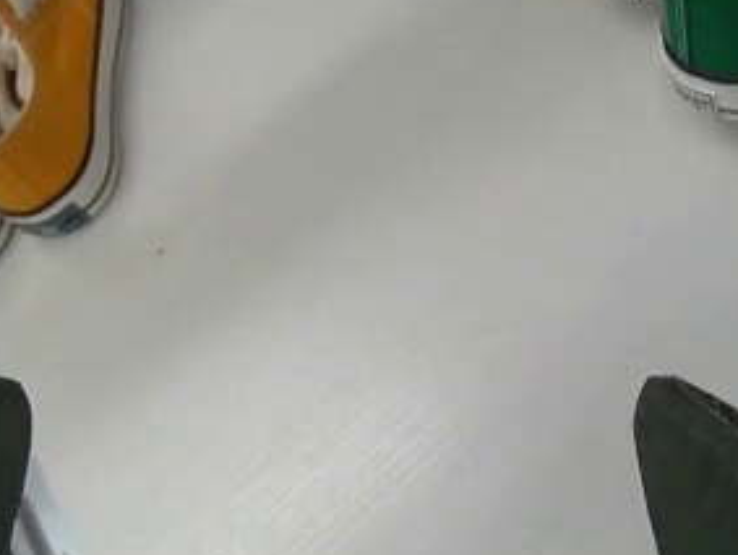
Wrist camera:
Verify: the surface at (37, 394) has smaller depth from the camera than the surface at (645, 181). Return JSON.
Answer:
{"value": false}
How far away from the viewer does the surface at (619, 504) sit? Use centimetres. A rough figure will do. Return JSON.
Answer:
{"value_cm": 37}
Quick one: depth of the surface at (35, 238)? Use centimetres. A rough figure will do. Return JSON.
Answer:
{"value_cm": 55}
What's the 3D distance the surface at (645, 181) to the surface at (559, 149)? Use centimetres. A rough figure will do. Return JSON.
Answer:
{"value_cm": 4}
At what distance from the camera does the surface at (189, 144) appear? Use centimetres. A rough figure will do. Return JSON.
Answer:
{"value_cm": 54}
What's the distance to the surface at (559, 149) from the camera position? Use centimetres. A rough figure will do. Return JSON.
Answer:
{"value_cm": 45}
